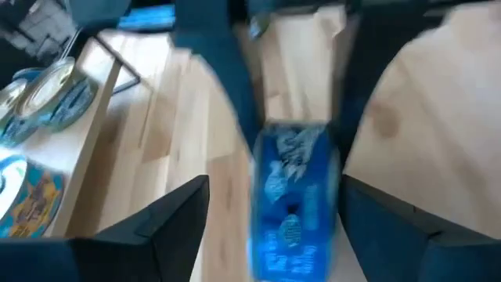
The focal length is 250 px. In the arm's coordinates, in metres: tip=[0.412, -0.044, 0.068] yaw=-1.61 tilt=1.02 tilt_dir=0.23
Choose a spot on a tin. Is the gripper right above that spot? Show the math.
Tin: at (293, 197)
Where the gripper would land: (315, 233)
Gap right in the picture ≈ 0.008 m, after correcting for the viewing angle (in raw pixels, the point is left of the landing spot)
Gap up in the picture ≈ -0.008 m, after correcting for the viewing angle (in raw pixels, the point is above the landing spot)
Picture right, in the arm's axes = (cos(yaw), sin(yaw)) = (cos(-1.61), sin(-1.61)) = (-0.039, -0.999)
Picture up, in the arm's axes = (-sin(yaw), cos(yaw)) = (0.999, -0.039)
Move = gap right * picture right + gap up * picture up = 0.008 * (-0.039, -0.999) + (-0.008) * (0.999, -0.039) = (-0.008, -0.008) m
Goal = tip + move = (0.412, -0.044) + (-0.008, -0.008) = (0.404, -0.052) m
Distance to move = sqrt((-0.008)^2 + (-0.008)^2) = 0.011 m
Lined up (within 0.02 m)? 0.011 < 0.02, so yes
